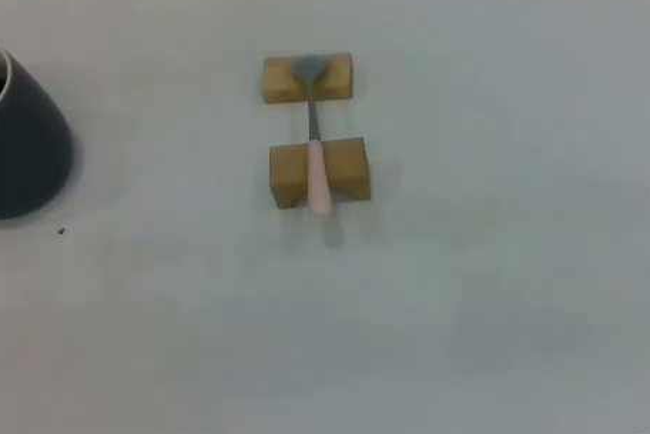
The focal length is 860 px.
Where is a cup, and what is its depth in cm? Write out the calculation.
Position in the image: (2, 149)
Edges: (12, 56), (12, 217)
Size in pixels = 217 − 56 = 161 px
True size ≈ 10.5 cm
Depth = focal length × true size ÷ size in pixels = 860 × 10.5 ÷ 161 = 56.1 cm
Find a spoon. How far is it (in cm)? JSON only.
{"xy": [314, 157], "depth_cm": 55.2}
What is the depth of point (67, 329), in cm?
53.7
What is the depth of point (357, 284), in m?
0.543
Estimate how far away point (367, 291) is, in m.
0.541
